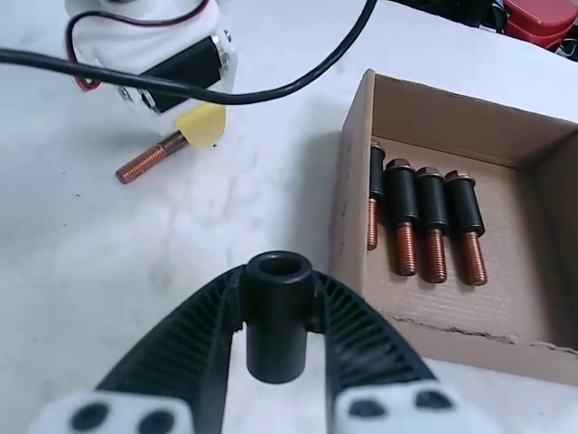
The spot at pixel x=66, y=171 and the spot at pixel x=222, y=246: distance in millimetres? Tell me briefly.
That's roughly 99 mm.
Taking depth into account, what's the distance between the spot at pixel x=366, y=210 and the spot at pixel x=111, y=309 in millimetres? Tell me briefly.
Close to 129 mm.
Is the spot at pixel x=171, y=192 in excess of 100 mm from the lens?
yes
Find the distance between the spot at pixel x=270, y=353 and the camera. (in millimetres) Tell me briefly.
Estimated at 127 mm.
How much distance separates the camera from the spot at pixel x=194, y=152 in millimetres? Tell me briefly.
Around 255 mm.
